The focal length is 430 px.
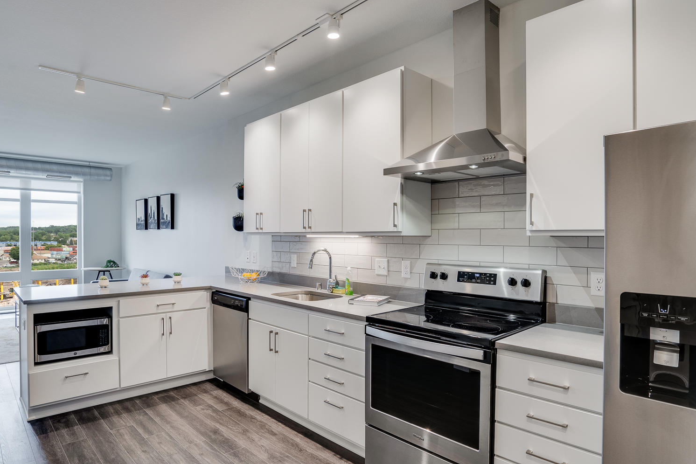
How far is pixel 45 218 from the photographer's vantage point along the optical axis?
7635 mm

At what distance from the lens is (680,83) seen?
1677 millimetres

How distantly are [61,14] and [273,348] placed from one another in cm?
247

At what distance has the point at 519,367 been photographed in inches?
72.2

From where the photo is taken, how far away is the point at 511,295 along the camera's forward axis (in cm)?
237

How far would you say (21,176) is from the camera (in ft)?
23.8

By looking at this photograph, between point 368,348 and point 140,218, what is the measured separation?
5.99 metres

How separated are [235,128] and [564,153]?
11.9 feet

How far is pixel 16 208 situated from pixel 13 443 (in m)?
6.17

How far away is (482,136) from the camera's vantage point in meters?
2.29

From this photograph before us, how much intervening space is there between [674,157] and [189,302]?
3457mm

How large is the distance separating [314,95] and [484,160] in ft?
7.04

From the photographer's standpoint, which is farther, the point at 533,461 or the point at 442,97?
the point at 442,97

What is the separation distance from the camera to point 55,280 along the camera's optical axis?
303 inches

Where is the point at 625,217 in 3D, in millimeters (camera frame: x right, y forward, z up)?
(887, 1414, 47)

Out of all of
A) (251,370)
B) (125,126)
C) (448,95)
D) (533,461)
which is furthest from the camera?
(125,126)

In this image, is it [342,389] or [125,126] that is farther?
[125,126]

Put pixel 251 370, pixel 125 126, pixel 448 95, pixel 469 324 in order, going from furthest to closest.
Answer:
pixel 125 126 > pixel 251 370 > pixel 448 95 > pixel 469 324

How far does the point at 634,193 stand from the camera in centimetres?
140

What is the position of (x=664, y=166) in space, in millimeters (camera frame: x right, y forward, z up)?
(952, 1338, 197)

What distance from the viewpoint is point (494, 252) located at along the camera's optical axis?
2.54 m

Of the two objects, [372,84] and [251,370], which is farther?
[251,370]

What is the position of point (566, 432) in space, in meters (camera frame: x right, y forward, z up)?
(0.86, 1.71, -0.79)
